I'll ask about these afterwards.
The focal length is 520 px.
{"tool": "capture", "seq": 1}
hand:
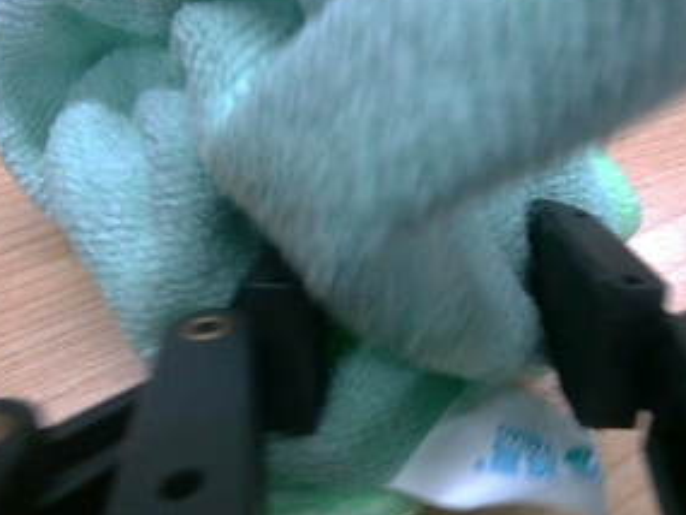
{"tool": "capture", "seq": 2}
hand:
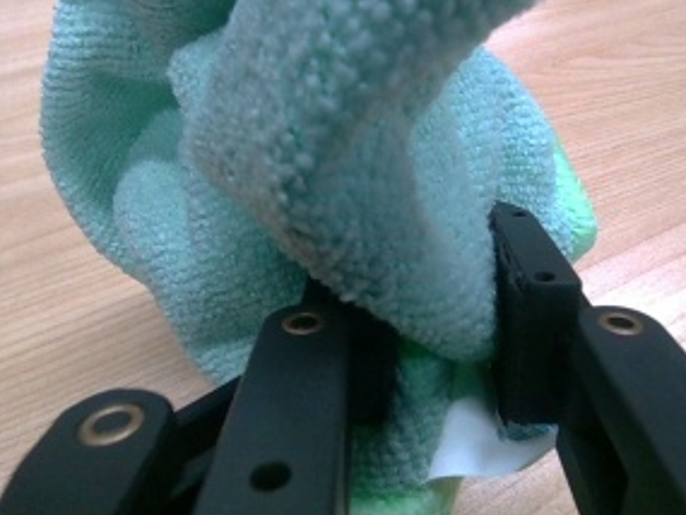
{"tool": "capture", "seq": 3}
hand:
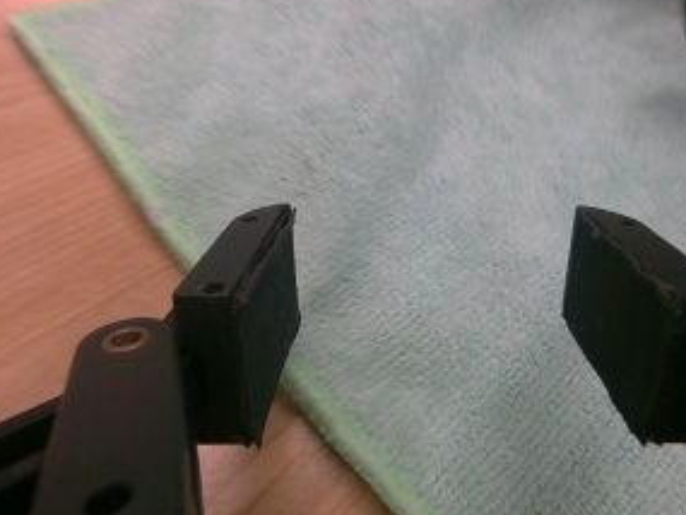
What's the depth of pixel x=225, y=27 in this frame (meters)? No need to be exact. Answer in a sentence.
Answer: The depth of pixel x=225, y=27 is 0.17 m.
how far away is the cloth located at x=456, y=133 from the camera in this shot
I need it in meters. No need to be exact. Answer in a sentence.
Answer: Measured from the camera, the cloth located at x=456, y=133 is 0.16 m away.
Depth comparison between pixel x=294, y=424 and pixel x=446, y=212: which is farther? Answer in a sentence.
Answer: Out of pixel x=294, y=424 and pixel x=446, y=212, the one further from the camera is pixel x=446, y=212.
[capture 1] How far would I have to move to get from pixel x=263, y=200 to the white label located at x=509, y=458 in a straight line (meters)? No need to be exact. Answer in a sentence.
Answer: distance from pixel x=263, y=200 to the white label located at x=509, y=458 is roughly 0.05 m
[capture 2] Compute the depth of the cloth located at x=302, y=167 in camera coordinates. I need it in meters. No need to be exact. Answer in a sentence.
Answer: In camera coordinates, the cloth located at x=302, y=167 has a depth of 0.06 m.
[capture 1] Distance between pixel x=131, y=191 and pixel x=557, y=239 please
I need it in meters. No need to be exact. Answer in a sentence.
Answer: Between pixel x=131, y=191 and pixel x=557, y=239, the distance is 0.07 m.
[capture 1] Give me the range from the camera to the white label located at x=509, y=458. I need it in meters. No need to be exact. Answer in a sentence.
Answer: The range from the camera to the white label located at x=509, y=458 is 0.08 m.
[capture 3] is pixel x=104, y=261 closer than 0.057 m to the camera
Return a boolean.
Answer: False
